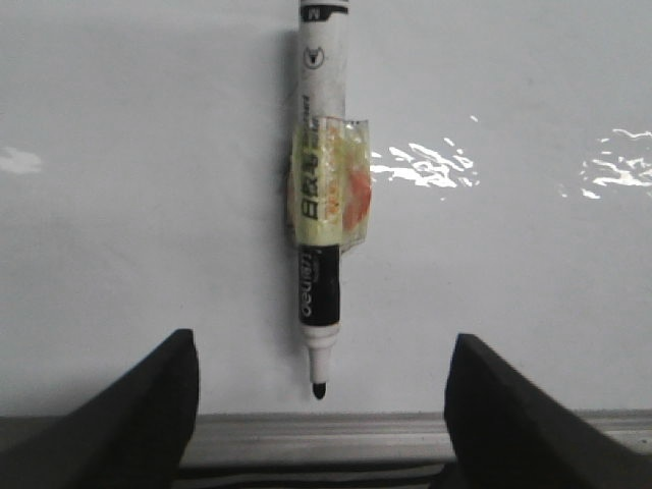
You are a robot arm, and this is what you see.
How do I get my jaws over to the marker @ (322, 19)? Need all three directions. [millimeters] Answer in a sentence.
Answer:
Move the gripper 0 millimeters left, 76 millimeters up and 63 millimeters forward.
